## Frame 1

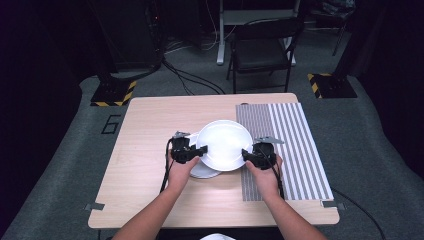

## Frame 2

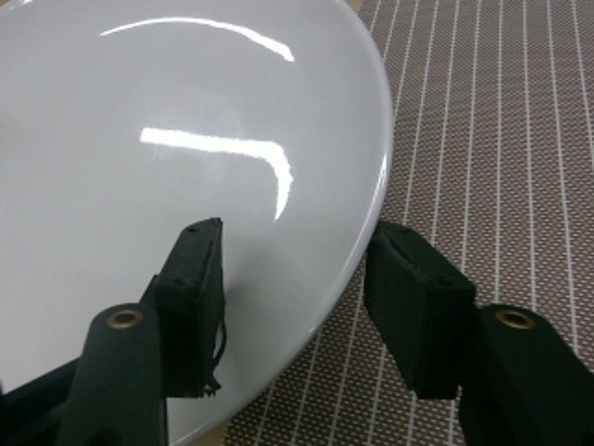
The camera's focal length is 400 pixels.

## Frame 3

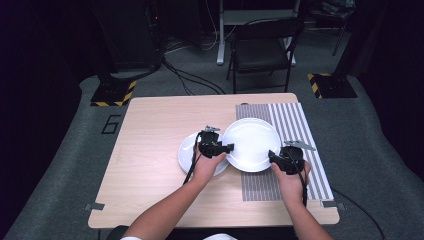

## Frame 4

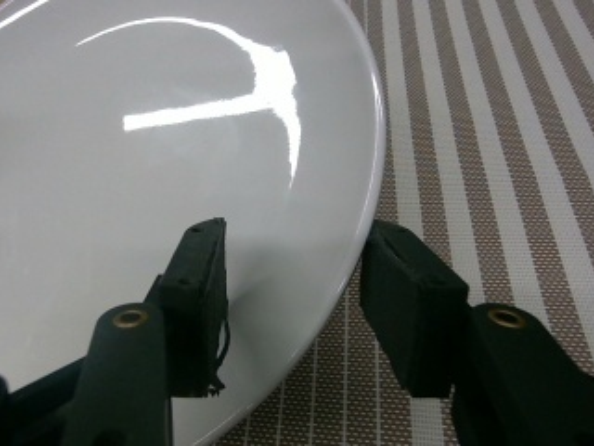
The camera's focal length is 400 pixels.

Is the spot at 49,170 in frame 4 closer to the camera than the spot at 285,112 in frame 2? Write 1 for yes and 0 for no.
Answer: 0
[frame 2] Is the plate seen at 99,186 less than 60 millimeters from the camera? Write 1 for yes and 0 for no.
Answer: 0
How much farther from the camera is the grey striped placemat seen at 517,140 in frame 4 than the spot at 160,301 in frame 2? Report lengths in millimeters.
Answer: 162 millimeters
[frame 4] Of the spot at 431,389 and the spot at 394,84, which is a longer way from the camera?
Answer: The spot at 394,84
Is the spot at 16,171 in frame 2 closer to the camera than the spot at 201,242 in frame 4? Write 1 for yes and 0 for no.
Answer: 0
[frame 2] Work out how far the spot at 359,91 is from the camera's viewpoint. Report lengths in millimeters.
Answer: 101 millimeters
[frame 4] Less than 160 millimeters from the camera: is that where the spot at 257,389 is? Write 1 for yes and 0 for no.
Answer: 1
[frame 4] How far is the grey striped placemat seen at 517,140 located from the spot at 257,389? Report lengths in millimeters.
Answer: 211 millimeters
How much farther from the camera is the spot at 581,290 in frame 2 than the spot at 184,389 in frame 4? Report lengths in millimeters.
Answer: 93 millimeters
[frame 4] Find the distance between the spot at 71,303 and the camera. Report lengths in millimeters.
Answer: 108 millimeters
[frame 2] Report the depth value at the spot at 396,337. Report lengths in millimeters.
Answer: 80 millimeters
